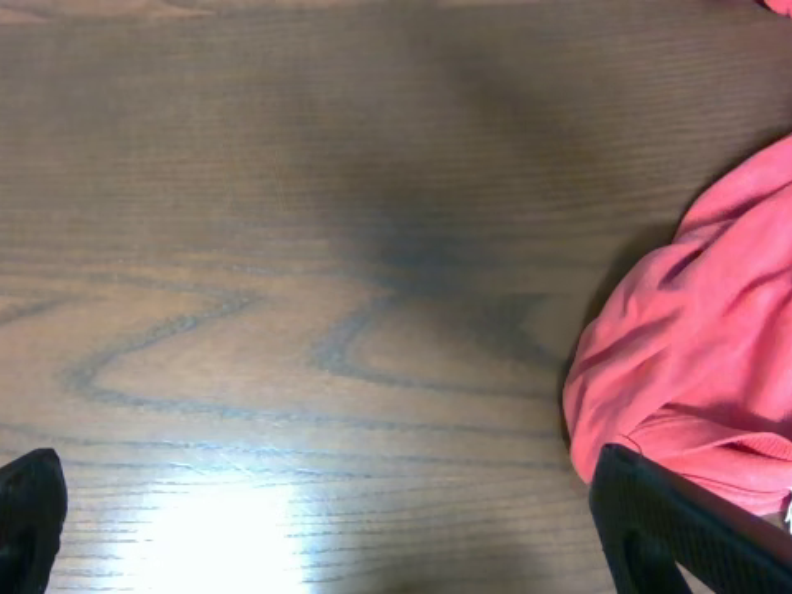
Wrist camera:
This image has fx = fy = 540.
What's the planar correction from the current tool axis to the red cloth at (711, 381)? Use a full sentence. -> The alignment correction needed for the red cloth at (711, 381) in the gripper's own frame is 20.1 centimeters right and 8.5 centimeters down.
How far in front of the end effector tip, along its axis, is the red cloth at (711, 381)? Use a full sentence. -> In the pointing direction, the distance still to close between the jaws and the red cloth at (711, 381) is 16.2 centimeters.
